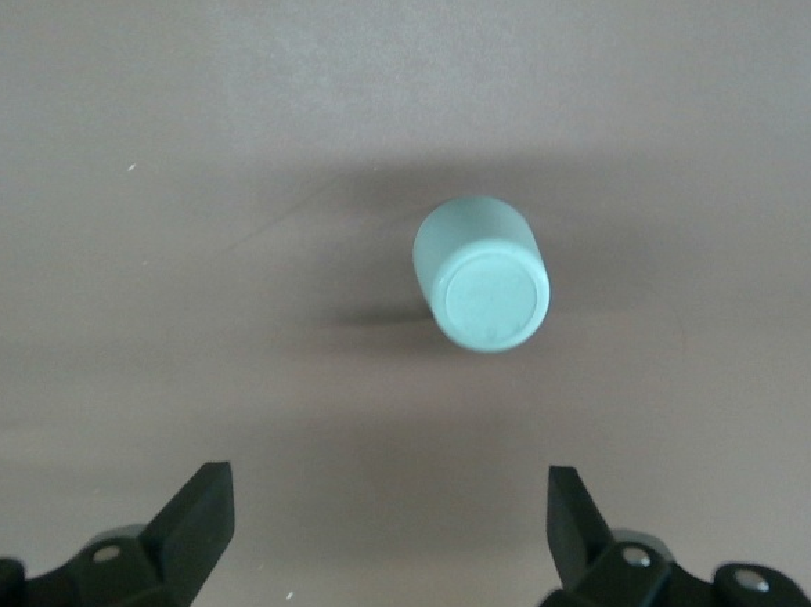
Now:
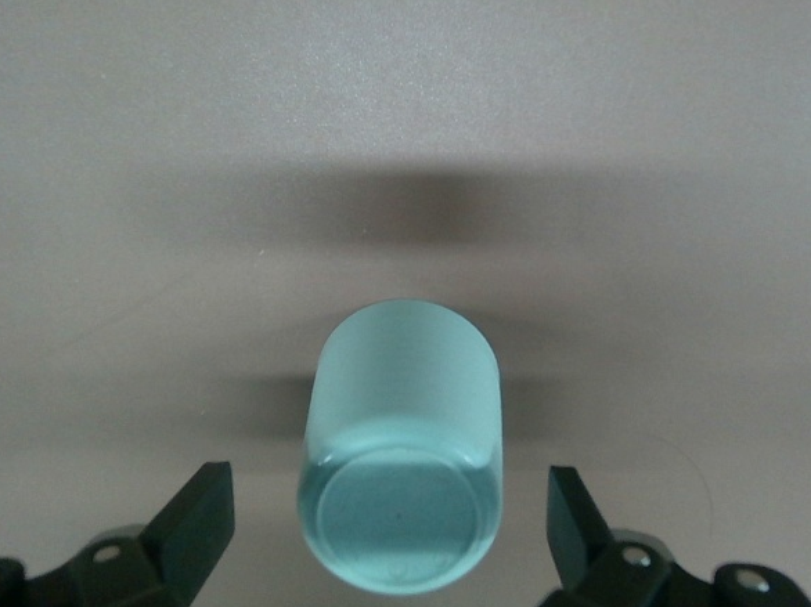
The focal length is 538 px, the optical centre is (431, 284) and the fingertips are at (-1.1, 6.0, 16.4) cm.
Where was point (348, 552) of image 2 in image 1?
[463, 322]
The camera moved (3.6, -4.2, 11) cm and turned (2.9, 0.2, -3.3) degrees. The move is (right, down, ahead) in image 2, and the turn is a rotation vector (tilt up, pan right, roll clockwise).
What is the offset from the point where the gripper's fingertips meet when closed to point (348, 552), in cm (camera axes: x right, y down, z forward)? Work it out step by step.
In image 1: (463, 322)
Lens distortion: small
Corrected for the turn = (463, 322) rotated by (-2.9, -0.2, 3.3) degrees = (458, 351)
Shift in y = 351 - 552 = -201 px
Pixels from centre = 351 - 284 = 67 px
Depth = (focal length * move down - pixels from centre * move ahead) / shift = (538 * (-4.2) - 67 * 11) / (-201) = (-2259.6 - 737) / (-201) = -2996.6 / (-201) = 14.9 cm
Right of the camera = (x - centre x) * depth / focal length = (348 - 431) * 14.9 / 538 = -2.3 cm
Down from the camera = (y - centre y) * depth / focal length = (552 - 284) * 14.9 / 538 = 7.4 cm
Offset = (right, down, depth) - fingertips = (-2.3, 7.4, 14.9) - (-1.1, 6.0, 16.4) = (-1.2, 1.4, -1.5) cm
Between the fingers? maybe
